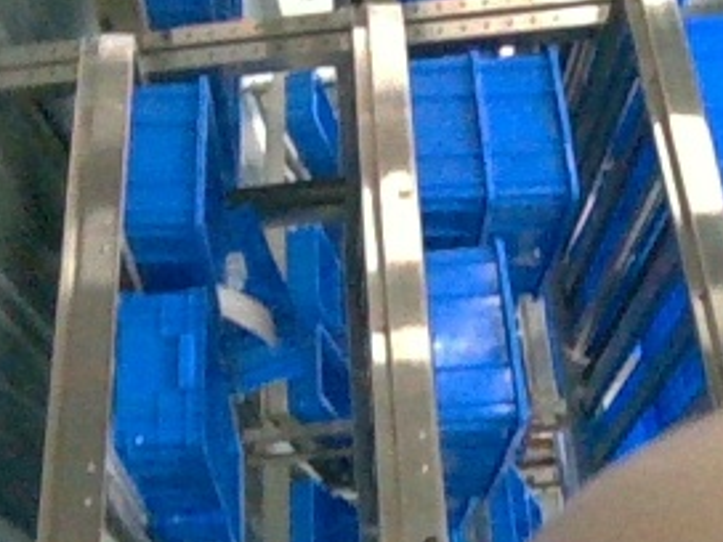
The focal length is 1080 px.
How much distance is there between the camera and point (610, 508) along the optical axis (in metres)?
0.079

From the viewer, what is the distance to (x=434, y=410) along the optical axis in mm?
1733

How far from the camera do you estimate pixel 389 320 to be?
180.6cm

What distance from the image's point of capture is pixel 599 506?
8.1 centimetres

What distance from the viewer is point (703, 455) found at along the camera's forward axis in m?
0.078

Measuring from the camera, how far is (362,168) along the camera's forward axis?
1.967m
